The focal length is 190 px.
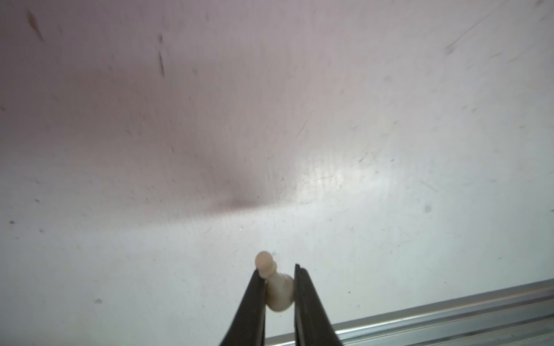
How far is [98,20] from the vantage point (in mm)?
93

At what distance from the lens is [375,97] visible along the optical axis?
0.385ft

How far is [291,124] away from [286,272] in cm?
10.7

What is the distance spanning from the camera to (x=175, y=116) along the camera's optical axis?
0.109 metres

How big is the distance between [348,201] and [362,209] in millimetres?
13

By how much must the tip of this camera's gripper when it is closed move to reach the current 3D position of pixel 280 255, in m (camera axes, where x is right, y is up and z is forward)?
(0.002, -0.010, 0.052)

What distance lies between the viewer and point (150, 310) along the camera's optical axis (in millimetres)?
151

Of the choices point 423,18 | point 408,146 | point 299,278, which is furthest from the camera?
point 408,146

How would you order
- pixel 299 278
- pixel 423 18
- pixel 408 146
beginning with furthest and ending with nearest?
1. pixel 408 146
2. pixel 423 18
3. pixel 299 278

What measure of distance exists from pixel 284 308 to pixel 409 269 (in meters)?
0.137

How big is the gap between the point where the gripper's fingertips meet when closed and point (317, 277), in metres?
0.077

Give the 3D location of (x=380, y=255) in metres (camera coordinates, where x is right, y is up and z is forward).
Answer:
(0.083, -0.065, 0.157)

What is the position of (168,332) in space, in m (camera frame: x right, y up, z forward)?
(-0.091, -0.126, 0.160)

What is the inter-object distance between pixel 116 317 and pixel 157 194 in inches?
4.28

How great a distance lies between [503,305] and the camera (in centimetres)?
19.5

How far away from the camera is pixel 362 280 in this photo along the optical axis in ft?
0.538

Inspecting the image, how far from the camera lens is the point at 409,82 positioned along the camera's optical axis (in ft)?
0.383

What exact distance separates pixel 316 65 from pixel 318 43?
0.033 feet

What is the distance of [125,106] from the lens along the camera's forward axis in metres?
0.105

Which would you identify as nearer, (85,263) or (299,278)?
(299,278)

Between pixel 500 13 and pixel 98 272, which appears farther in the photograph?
pixel 98 272

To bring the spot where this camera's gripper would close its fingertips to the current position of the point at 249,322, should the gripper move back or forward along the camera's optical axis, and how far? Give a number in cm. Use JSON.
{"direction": "back", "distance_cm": 3.3}

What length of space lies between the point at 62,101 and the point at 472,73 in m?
0.234

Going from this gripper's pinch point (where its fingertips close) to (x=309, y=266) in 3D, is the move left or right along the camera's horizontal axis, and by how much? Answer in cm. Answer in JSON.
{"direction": "right", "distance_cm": 2.5}

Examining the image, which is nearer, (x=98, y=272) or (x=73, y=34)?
(x=73, y=34)

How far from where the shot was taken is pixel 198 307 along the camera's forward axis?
0.508 feet

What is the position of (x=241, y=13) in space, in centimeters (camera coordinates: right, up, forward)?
(-1.8, 7.4, 9.7)
